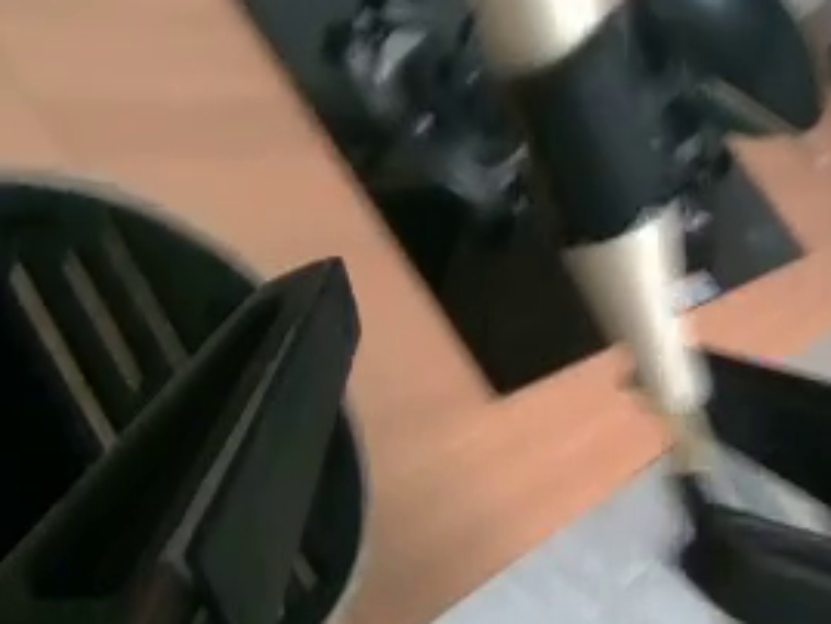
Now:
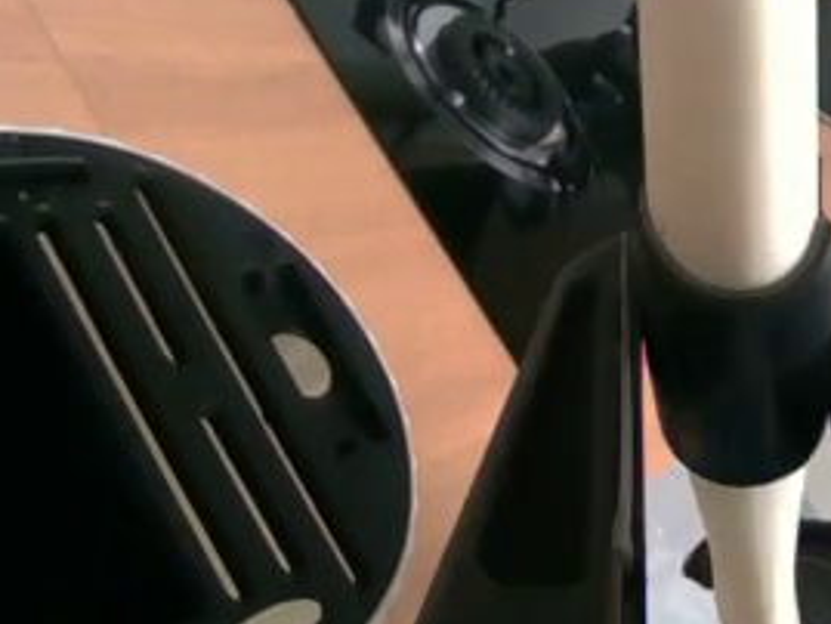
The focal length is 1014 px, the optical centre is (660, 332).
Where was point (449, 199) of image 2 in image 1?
[417, 220]
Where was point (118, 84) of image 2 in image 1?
[89, 117]
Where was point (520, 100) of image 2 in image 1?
[485, 122]
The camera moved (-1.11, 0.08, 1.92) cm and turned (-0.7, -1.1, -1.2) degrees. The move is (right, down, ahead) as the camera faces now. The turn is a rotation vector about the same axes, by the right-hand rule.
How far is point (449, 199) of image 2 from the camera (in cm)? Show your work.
In image 1: (417, 220)
Lens distortion: small
Without the rotation = (417, 220) rotated by (0.7, 1.1, 1.2) degrees = (440, 203)
Shift in x = 440 - 449 = -9 px, too small to triangulate
Depth ≈ 61.9 cm
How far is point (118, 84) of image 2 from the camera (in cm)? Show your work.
In image 1: (89, 117)
Lens distortion: small
Without the rotation = (89, 117) rotated by (0.7, 1.1, 1.2) degrees = (118, 95)
Shift in y = 95 - 84 = 11 px
Pixels from centre = 95 - 332 = -237 px
Depth = (focal length · move down - pixels from centre · move ahead) / shift = (1014 · 0.08 - (-237) · 1.92) / 11 = (81.12 - (-455.04)) / 11 = 536.16 / 11 = 48.7 cm
